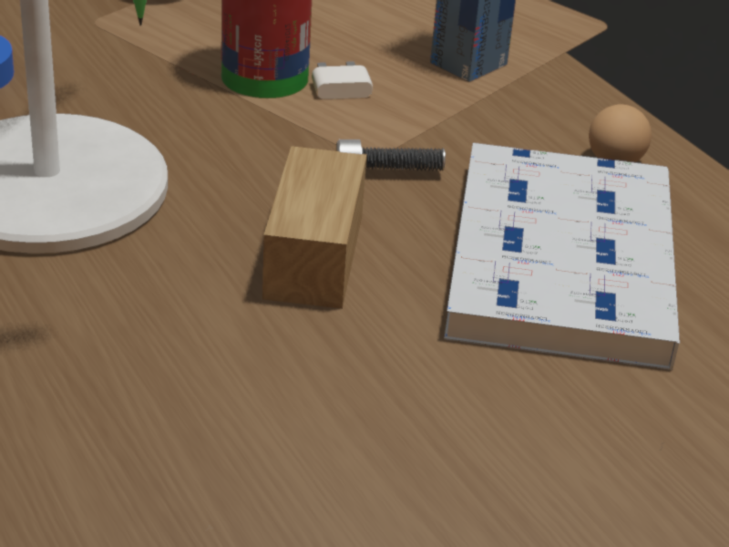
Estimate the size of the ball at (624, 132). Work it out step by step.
True size: about 4.1 cm
Edges: (590, 129), (650, 136)
Size in pixels = sqrt((650 - 590)^2 + (136 - 129)^2) = 60 px
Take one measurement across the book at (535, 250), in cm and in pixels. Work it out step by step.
True size: about 13.1 cm
Edges: (458, 240), (673, 269)
Size in pixels = sqrt((673 - 458)^2 + (269 - 240)^2) = 217 px
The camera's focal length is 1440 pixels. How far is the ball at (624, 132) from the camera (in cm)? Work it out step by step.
Depth = focal length * true size / size in pixels = 1440 * 4.1 / 60 = 98.4 cm
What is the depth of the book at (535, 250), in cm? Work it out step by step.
Depth = focal length * true size / size in pixels = 1440 * 13.1 / 217 = 86.9 cm
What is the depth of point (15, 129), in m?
0.971
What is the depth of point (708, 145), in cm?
235.1
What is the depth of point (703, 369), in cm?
82.8
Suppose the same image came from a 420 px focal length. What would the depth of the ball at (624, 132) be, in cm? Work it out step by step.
Depth = focal length * true size / size in pixels = 420 * 4.1 / 60 = 28.7 cm
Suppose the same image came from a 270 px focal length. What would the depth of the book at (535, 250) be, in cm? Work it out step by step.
Depth = focal length * true size / size in pixels = 270 * 13.1 / 217 = 16.3 cm
